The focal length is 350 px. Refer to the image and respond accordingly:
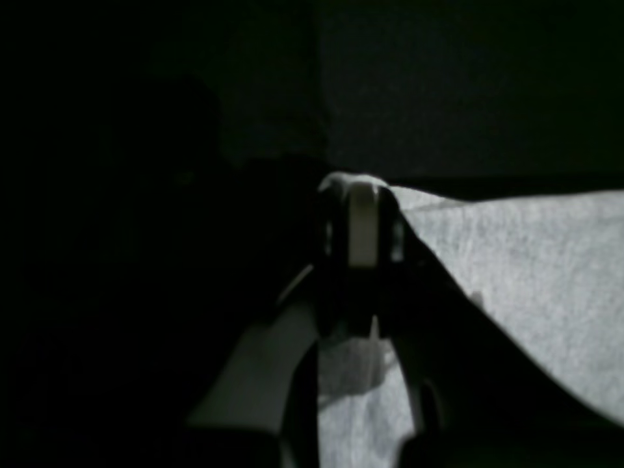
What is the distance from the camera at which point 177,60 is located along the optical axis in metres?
0.173

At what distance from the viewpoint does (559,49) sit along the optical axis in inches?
6.62

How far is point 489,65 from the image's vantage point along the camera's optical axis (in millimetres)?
169

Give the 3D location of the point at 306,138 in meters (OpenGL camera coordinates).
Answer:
(-0.002, 0.045, -0.169)

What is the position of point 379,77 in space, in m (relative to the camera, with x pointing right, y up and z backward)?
(0.033, 0.076, -0.170)

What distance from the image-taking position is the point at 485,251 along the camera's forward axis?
155 millimetres

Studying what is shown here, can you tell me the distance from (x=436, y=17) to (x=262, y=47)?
0.288 feet

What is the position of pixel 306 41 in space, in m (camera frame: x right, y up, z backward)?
(-0.002, 0.092, -0.172)

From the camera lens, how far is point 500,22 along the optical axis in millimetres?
170

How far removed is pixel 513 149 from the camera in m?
0.165

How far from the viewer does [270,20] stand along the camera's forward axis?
0.569ft

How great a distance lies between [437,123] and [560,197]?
7.1cm

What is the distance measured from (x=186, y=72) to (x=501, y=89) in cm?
15.3

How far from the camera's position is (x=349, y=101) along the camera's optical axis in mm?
170

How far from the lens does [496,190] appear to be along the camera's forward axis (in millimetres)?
163

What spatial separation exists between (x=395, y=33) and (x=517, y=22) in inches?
2.54

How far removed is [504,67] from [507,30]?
2.0 cm

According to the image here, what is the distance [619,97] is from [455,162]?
97mm
